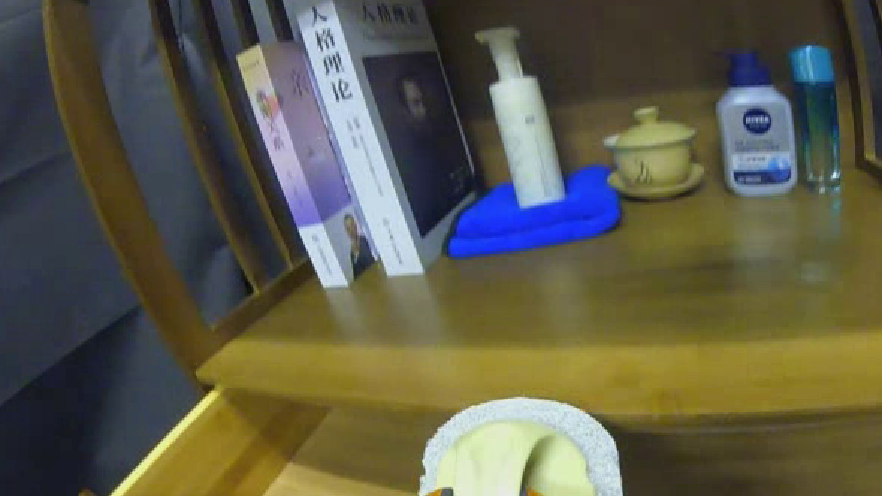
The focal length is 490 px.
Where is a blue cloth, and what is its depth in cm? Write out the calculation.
Pixel: (494, 230)
Endpoints: (453, 231), (616, 196)
Size in pixels = √((616 − 453)² + (231 − 196)²) = 167 px
True size ≈ 13.3 cm
Distance = focal length × true size ÷ size in pixels = 490 × 13.3 ÷ 167 = 39.0 cm
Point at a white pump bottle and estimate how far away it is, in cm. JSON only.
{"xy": [514, 91], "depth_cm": 37.5}
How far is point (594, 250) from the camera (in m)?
0.348
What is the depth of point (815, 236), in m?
0.281
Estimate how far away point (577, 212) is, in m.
0.367
